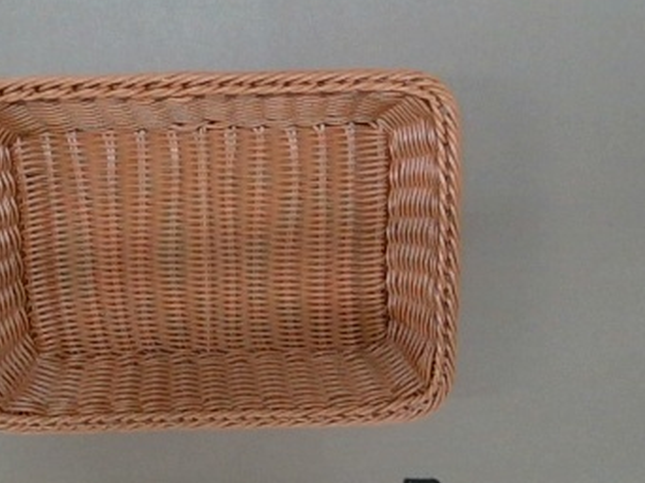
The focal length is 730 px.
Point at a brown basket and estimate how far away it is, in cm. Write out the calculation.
Position in the image: (187, 249)
Edge pixels: (195, 74), (203, 424)
Size in the image = sqrt((203 - 195)^2 + (424 - 74)^2) = 350 px
True size: about 23.7 cm
Depth = focal length * true size / size in the image = 730 * 23.7 / 350 = 49.4 cm
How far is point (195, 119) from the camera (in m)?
0.518
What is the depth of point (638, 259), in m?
0.550
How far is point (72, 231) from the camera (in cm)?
53.8
